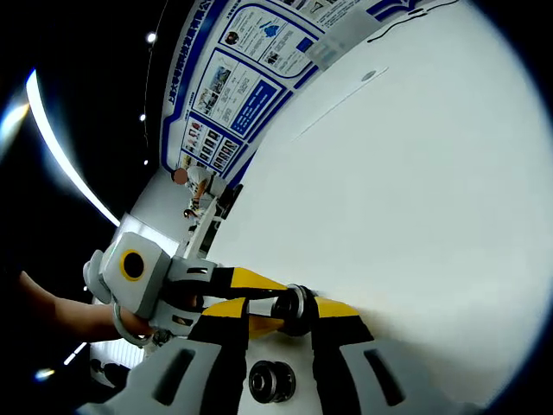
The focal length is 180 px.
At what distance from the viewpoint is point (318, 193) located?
215 millimetres

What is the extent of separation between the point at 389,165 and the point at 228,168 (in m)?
3.600

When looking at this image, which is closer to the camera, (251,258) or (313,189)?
(313,189)

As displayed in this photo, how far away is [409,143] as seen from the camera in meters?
0.123

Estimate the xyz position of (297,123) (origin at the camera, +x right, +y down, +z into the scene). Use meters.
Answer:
(0.054, -0.275, 0.508)

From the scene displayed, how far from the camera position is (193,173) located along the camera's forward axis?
2.128 meters

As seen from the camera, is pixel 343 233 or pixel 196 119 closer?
pixel 343 233

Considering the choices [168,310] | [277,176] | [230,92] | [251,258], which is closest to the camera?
[168,310]

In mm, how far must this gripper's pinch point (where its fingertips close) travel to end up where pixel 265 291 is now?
18

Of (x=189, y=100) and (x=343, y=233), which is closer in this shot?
(x=343, y=233)

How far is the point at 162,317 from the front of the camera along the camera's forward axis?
4.68 inches

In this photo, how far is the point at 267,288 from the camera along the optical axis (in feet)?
0.444

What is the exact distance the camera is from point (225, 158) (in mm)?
3225

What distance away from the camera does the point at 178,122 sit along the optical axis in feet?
8.485

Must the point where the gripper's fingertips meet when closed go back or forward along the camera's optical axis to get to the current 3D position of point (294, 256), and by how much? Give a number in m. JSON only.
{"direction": "forward", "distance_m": 0.067}

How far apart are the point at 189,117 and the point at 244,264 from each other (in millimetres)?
3085

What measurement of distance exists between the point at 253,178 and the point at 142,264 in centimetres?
50.5

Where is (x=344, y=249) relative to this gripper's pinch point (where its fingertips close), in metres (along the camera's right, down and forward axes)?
(0.048, -0.033, 0.013)

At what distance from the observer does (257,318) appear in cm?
11.8

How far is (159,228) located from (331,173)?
15.075 ft

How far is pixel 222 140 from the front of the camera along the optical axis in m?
2.822

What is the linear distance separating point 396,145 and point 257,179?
44.5 centimetres

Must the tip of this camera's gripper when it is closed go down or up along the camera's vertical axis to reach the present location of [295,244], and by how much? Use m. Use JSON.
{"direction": "up", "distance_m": 0.027}

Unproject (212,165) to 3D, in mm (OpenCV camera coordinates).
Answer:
(-1372, -985, 3487)

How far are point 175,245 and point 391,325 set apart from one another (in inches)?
178.63

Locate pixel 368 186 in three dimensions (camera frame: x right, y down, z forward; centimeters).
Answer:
(7.9, -2.4, 14.9)

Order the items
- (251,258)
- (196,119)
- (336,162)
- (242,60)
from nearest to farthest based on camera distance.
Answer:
1. (336,162)
2. (251,258)
3. (242,60)
4. (196,119)
